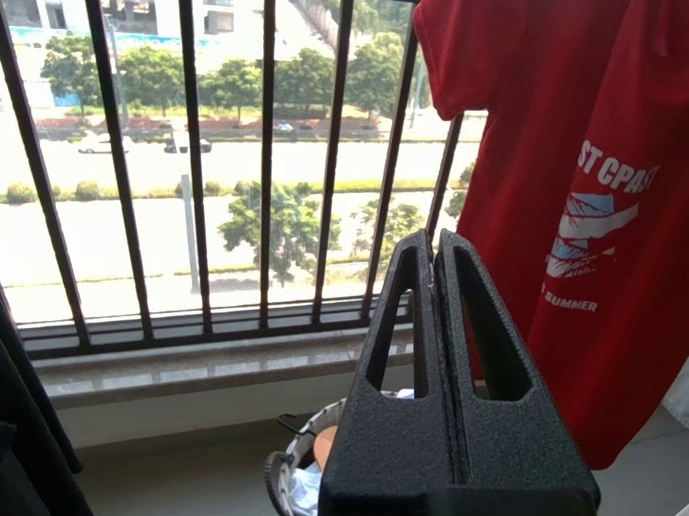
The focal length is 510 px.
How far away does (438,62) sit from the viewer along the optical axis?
2.090 ft

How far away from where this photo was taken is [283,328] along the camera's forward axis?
1415 millimetres

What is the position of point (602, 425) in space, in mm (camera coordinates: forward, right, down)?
(656, 343, 224)

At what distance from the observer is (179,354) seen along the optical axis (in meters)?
1.371

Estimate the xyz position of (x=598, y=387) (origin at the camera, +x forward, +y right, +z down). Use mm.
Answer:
(632, 323, 166)

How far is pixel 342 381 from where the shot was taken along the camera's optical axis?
1425 millimetres

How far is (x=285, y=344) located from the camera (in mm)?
1431

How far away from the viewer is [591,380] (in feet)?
2.098

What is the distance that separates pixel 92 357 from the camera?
1334 millimetres

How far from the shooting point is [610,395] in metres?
0.634

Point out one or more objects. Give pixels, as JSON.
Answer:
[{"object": "shirt", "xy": [671, 97]}]
